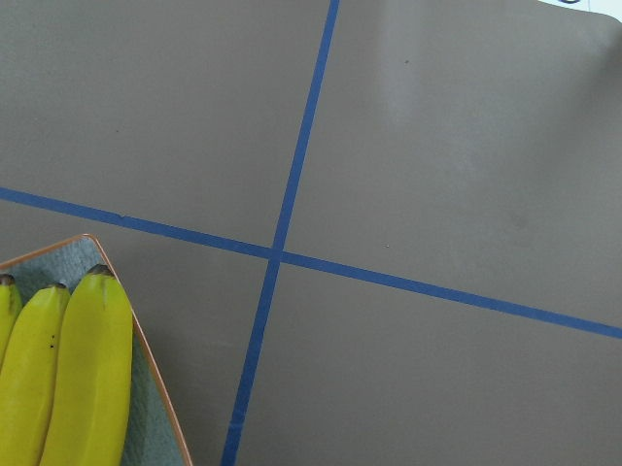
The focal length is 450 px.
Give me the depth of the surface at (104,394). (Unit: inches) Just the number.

10.5

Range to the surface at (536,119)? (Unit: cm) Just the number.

48.8

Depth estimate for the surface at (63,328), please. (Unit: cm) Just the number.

27.1

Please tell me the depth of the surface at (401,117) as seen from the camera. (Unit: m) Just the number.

0.463

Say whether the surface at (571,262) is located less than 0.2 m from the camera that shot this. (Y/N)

N.

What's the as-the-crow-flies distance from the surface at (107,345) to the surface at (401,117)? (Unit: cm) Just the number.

34.3

